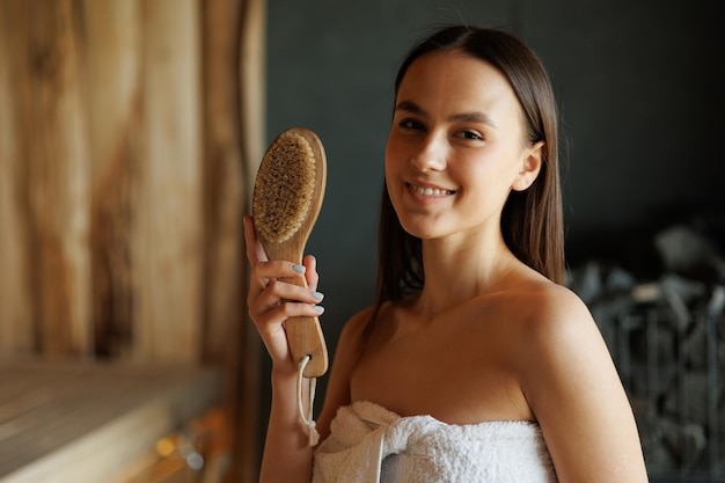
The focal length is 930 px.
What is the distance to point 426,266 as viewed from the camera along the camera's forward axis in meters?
1.16

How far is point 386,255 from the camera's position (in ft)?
4.25

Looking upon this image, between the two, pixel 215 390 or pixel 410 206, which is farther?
pixel 215 390

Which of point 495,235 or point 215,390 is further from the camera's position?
point 215,390

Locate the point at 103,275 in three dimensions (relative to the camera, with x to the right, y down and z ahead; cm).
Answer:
(-76, 10, 273)

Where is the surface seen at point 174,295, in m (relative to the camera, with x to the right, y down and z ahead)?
(-0.55, 0.16, 2.73)

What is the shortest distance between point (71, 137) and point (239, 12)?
1.98ft

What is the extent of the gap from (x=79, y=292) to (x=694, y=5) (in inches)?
75.6

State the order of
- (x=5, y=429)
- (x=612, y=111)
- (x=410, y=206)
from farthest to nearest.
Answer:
(x=612, y=111) > (x=5, y=429) > (x=410, y=206)

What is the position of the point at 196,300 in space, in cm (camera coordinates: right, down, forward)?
(-49, 17, 274)

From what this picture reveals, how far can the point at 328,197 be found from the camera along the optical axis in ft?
8.75

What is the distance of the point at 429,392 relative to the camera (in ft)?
3.50

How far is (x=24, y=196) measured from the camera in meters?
2.72

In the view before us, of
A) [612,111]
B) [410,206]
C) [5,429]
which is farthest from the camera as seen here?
[612,111]

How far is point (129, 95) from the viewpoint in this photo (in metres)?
2.67

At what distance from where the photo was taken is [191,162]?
8.80ft

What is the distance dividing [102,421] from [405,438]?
126 cm

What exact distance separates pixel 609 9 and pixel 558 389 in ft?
6.06

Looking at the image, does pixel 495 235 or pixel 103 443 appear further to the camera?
pixel 103 443

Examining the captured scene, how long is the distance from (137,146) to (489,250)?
178cm

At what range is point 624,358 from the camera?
7.11ft

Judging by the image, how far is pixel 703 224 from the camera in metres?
2.44

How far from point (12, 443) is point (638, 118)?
1787mm
